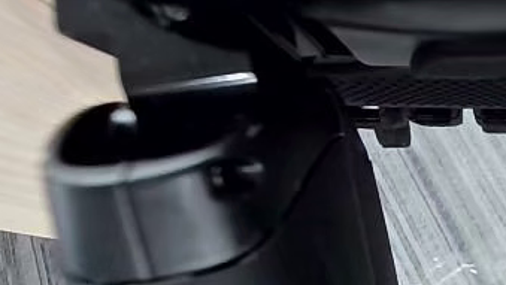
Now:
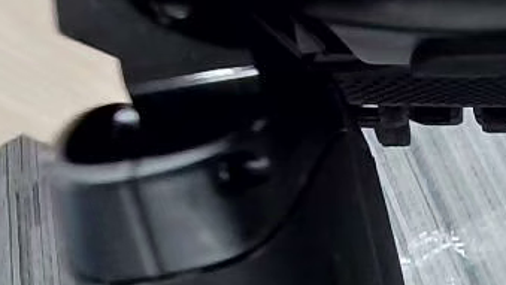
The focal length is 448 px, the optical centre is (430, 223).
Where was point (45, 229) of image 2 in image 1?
hidden
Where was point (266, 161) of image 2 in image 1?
on the gripper
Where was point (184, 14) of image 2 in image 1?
on the gripper
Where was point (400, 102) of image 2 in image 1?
on the gripper
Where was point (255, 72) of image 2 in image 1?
on the gripper
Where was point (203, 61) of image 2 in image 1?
on the gripper
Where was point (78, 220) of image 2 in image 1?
on the gripper
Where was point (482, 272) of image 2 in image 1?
out of view
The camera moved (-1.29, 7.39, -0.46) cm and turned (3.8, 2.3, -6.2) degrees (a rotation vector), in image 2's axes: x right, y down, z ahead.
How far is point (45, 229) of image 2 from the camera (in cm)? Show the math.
Match in image 1: hidden, so can't triangulate
Estimated depth ≈ 79.0 cm
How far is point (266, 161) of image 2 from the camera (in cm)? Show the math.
Match in image 1: it moves with the camera, so can't triangulate
Estimated depth ≈ 4.7 cm
